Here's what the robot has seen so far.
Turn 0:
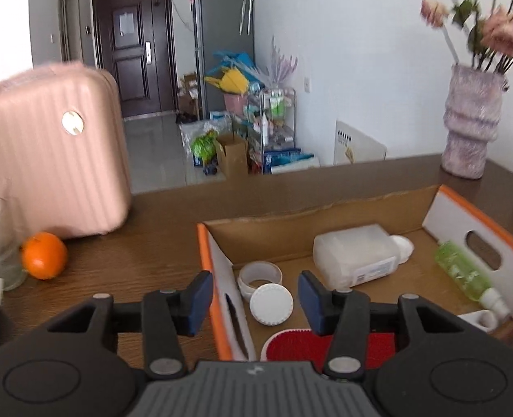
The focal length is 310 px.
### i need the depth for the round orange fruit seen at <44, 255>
30.8 cm

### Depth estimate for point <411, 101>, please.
95.8 cm

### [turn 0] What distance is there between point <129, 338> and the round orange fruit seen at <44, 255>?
16.1 cm

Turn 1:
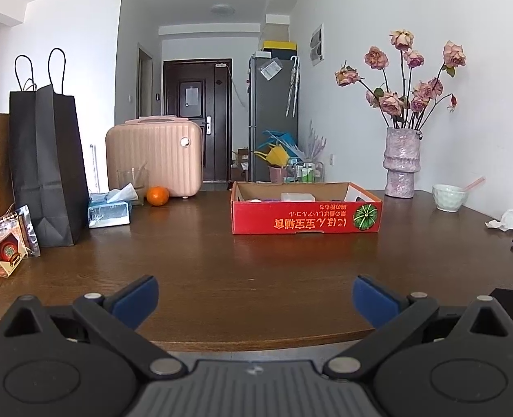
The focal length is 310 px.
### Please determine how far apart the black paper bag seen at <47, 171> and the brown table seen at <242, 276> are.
42.8 cm

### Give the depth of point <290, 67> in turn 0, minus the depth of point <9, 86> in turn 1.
-47.6 cm

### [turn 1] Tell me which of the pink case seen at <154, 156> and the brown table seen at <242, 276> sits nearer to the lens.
the brown table

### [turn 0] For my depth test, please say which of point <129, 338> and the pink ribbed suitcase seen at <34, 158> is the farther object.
the pink ribbed suitcase seen at <34, 158>

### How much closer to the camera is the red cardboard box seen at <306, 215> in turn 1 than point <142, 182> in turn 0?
174.8 cm

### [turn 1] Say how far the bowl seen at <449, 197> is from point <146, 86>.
424.2 cm

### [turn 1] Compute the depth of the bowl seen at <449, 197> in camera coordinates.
77.3 cm

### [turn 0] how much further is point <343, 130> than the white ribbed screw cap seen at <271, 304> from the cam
116.8 cm

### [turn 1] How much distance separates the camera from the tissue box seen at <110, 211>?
64.8 cm

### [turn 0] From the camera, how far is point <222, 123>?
257.2 cm

